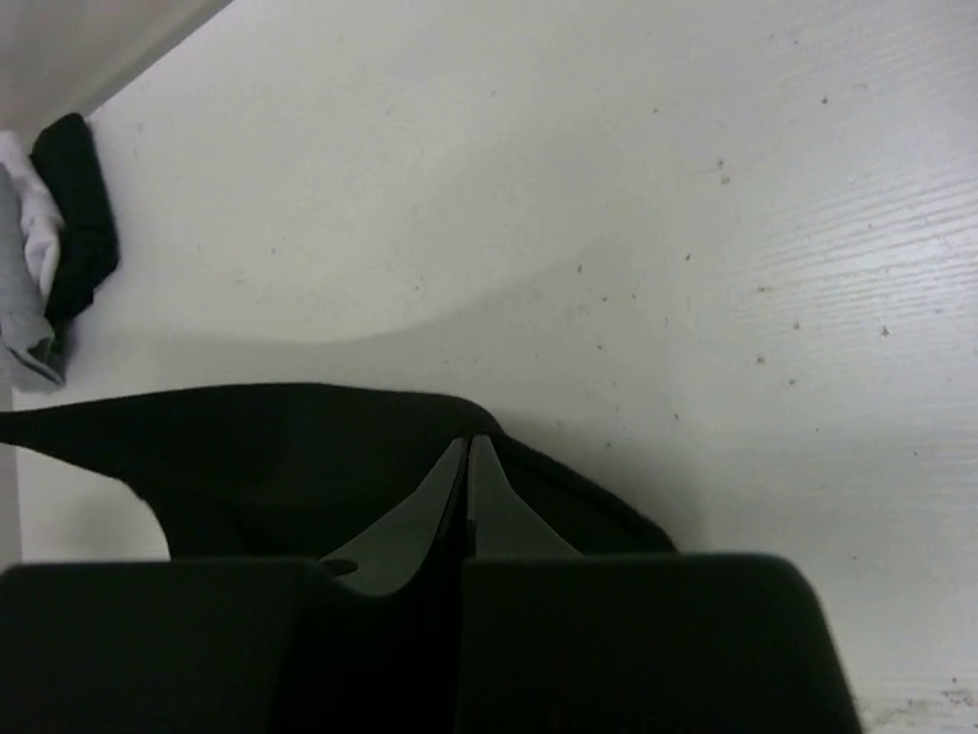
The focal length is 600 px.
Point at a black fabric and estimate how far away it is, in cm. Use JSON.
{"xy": [63, 156], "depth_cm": 53.8}
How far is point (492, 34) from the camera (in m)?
0.324
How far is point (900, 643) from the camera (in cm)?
22.5
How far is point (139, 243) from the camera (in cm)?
51.6
